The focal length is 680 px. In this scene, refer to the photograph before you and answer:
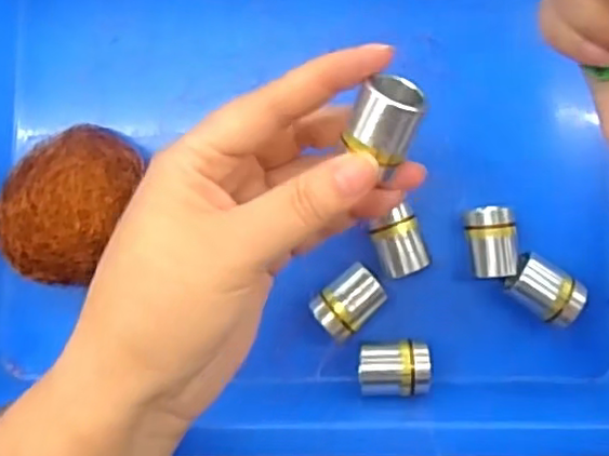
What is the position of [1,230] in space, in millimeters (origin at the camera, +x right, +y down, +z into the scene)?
(-128, -1, 302)

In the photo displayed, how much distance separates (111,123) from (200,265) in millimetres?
149

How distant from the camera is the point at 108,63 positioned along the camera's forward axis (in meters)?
0.325

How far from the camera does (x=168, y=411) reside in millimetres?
233

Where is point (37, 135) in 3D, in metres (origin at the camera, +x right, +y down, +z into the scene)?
(-0.123, -0.045, 0.321)

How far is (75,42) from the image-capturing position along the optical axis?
320 mm

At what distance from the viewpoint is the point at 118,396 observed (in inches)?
8.42

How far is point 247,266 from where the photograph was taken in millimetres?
210

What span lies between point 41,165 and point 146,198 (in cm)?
10.1

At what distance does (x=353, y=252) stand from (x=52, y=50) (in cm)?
17.0

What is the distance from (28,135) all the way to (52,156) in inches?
1.12

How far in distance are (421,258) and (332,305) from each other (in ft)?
0.143

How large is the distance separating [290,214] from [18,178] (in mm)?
148

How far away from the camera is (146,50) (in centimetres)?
32.5

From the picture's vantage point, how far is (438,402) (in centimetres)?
31.2

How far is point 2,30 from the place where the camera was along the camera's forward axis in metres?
0.310

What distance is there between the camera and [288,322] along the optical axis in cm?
30.4

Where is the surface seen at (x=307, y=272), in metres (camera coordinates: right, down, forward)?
(0.002, 0.018, 0.310)
